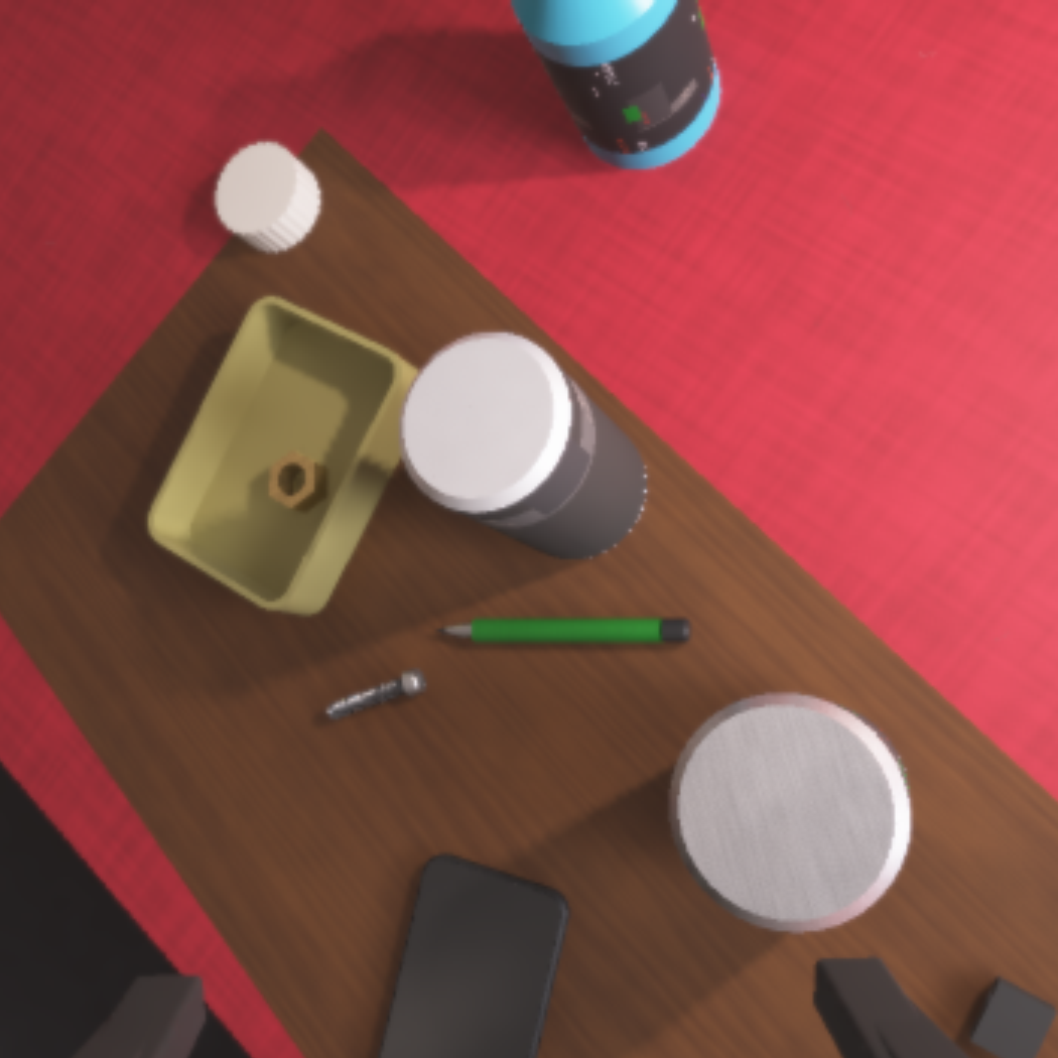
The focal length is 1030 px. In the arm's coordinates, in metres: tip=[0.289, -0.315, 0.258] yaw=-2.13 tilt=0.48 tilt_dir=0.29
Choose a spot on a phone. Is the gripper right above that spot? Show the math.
Phone: pixel (464, 1017)
Spot straight below the gripper: (742, 835)
Gap right in the picture: about -0.141 m
Gap up in the picture: about -0.089 m
Picture right, in the arm's axes = (cos(yaw), sin(yaw)) = (cos(-2.13), sin(-2.13)) = (-0.531, -0.848)
Picture up, in the arm's axes = (-sin(yaw), cos(yaw)) = (0.848, -0.531)
Move = gap right * picture right + gap up * picture up = -0.141 * (-0.531, -0.848) + (-0.089) * (0.848, -0.531) = (-0.001, 0.167) m
Goal = tip + move = (0.289, -0.315) + (-0.001, 0.167) = (0.288, -0.148) m
Length of the move = sqrt((-0.001)^2 + 0.167^2) = 0.167 m
Lined up (within 0.02 m)? 0.167 >= 0.02, so no
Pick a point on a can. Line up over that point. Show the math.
Can: pixel (790, 811)
Spot straight below the gripper: (742, 835)
Gap right in the picture: about 0.015 m
Gap up in the picture: about 0.007 m
Picture right, in the arm's axes = (cos(yaw), sin(yaw)) = (cos(-2.13), sin(-2.13)) = (-0.531, -0.848)
Picture up, in the arm's axes = (-sin(yaw), cos(yaw)) = (0.848, -0.531)
Move = gap right * picture right + gap up * picture up = 0.015 * (-0.531, -0.848) + 0.007 * (0.848, -0.531) = (-0.002, -0.016) m
Goal = tip + move = (0.289, -0.315) + (-0.002, -0.016) = (0.287, -0.331) m
Length of the move = sqrt((-0.002)^2 + (-0.016)^2) = 0.016 m
Lined up already (within 0.02 m)? 0.016 < 0.02, so yes
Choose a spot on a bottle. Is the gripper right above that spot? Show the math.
Bottle: pixel (627, 74)
Spot straight below the gripper: (742, 835)
Gap right in the picture: about -0.036 m
Gap up in the picture: about 0.296 m
Picture right, in the arm's axes = (cos(yaw), sin(yaw)) = (cos(-2.13), sin(-2.13)) = (-0.531, -0.848)
Picture up, in the arm's axes = (-sin(yaw), cos(yaw)) = (0.848, -0.531)
Move = gap right * picture right + gap up * picture up = -0.036 * (-0.531, -0.848) + 0.296 * (0.848, -0.531) = (0.270, -0.127) m
Goal = tip + move = (0.289, -0.315) + (0.270, -0.127) = (0.559, -0.442) m
Length of the move = sqrt(0.270^2 + (-0.127)^2) = 0.298 m
Lined up (within 0.02 m)? 0.298 >= 0.02, so no
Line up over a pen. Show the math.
Pen: pixel (578, 630)
Spot straight below the gripper: (742, 835)
Gap right in the picture: about -0.082 m
Gap up in the picture: about 0.078 m
Picture right, in the arm's axes = (cos(yaw), sin(yaw)) = (cos(-2.13), sin(-2.13)) = (-0.531, -0.848)
Picture up, in the arm's axes = (-sin(yaw), cos(yaw)) = (0.848, -0.531)
Move = gap right * picture right + gap up * picture up = -0.082 * (-0.531, -0.848) + 0.078 * (0.848, -0.531) = (0.110, 0.028) m
Goal = tip + move = (0.289, -0.315) + (0.110, 0.028) = (0.399, -0.287) m
Length of the move = sqrt(0.110^2 + 0.028^2) = 0.114 m
Lined up already (within 0.02 m)? 0.114 >= 0.02, so no
